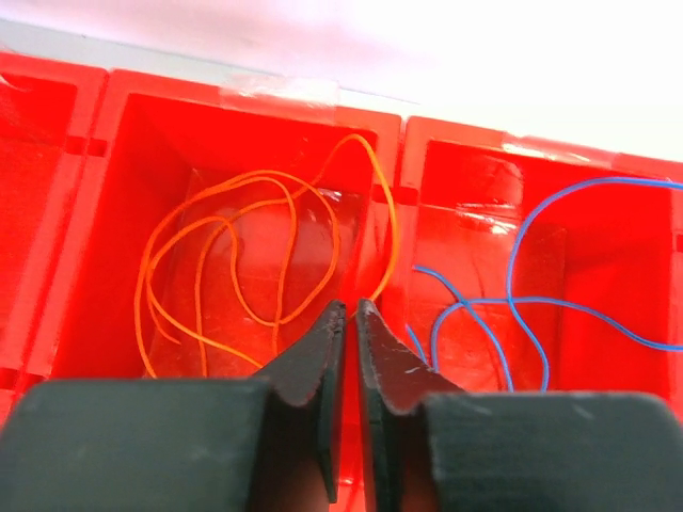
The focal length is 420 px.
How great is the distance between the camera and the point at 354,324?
0.436 ft

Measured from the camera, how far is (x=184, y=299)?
0.225 meters

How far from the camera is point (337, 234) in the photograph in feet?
0.753

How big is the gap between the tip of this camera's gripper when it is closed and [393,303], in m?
0.016

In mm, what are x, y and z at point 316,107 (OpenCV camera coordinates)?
(-12, -60, 165)

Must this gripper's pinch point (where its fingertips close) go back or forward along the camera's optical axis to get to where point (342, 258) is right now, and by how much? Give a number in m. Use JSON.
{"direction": "forward", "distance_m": 0.082}

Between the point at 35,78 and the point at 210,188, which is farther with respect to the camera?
the point at 210,188

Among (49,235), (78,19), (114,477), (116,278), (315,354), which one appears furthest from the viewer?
(78,19)

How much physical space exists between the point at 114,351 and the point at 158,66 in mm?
175

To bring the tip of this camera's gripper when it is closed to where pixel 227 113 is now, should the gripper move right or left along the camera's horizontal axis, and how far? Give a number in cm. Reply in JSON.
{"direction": "left", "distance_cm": 4.9}

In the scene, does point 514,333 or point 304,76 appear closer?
point 514,333

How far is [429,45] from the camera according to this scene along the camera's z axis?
0.219 metres

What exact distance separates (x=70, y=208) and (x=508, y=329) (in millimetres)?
213

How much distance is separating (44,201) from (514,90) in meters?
0.272

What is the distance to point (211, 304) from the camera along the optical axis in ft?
0.739

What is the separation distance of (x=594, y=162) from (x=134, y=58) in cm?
26.3

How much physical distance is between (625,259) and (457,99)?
0.430 ft

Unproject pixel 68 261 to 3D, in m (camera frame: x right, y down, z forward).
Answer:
(-0.103, 0.002, 0.153)

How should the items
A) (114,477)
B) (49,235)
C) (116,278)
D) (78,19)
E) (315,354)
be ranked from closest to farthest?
(114,477), (315,354), (49,235), (116,278), (78,19)

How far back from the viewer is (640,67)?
20.4 centimetres

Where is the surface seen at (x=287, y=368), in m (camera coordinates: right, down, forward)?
(-0.012, 0.023, 0.085)

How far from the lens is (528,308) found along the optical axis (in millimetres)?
229

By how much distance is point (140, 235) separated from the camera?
19.3 cm

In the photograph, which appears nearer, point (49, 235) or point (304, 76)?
point (49, 235)

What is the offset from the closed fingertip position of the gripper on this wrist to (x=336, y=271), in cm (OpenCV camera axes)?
(-0.7, -1.1, 8.1)

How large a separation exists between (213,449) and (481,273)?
218 mm

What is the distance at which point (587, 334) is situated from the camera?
0.205 meters
